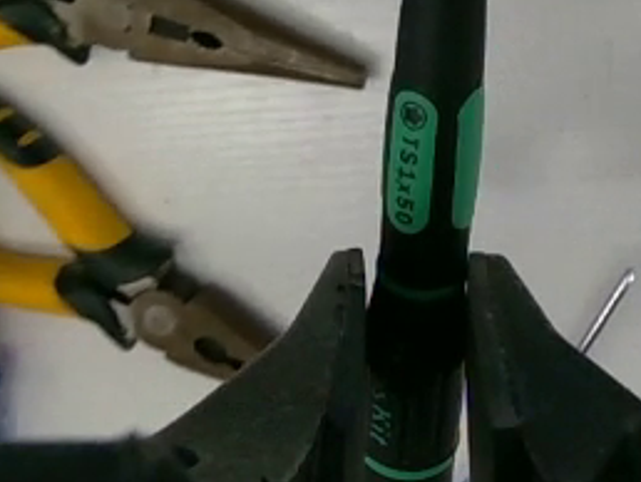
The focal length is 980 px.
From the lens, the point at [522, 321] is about 113 millimeters away.
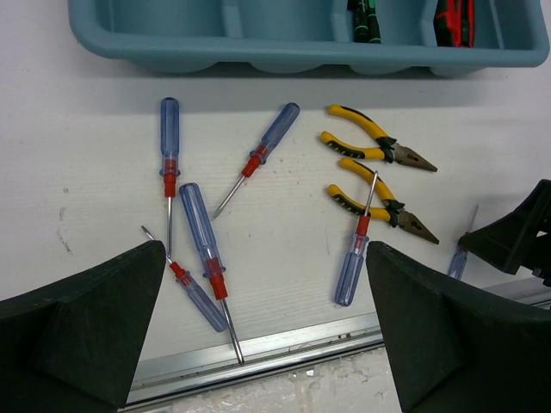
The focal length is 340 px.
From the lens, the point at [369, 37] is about 416 millimeters away.
